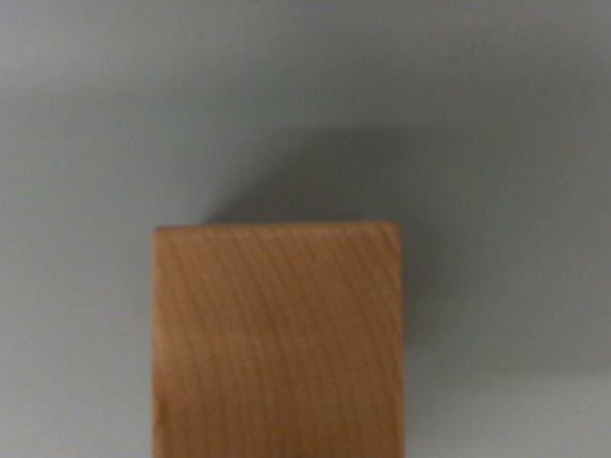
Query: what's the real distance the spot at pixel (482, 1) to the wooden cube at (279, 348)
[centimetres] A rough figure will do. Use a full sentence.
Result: The distance separating the spot at pixel (482, 1) and the wooden cube at (279, 348) is roughly 10 cm.
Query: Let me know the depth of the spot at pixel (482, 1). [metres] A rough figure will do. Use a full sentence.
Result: The spot at pixel (482, 1) is at a depth of 0.16 m.
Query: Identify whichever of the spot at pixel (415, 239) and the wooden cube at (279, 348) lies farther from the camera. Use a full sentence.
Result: Of the spot at pixel (415, 239) and the wooden cube at (279, 348), the one sitting further away is the spot at pixel (415, 239).
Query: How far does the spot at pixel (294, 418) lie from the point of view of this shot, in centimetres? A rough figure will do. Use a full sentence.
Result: The camera sees the spot at pixel (294, 418) at a depth of 12 cm.
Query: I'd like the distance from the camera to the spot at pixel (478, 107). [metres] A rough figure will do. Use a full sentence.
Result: Relative to the camera, the spot at pixel (478, 107) sits at a depth of 0.16 m.
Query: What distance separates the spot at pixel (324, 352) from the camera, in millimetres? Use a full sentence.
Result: From the viewpoint of this photo, the spot at pixel (324, 352) is 118 mm away.
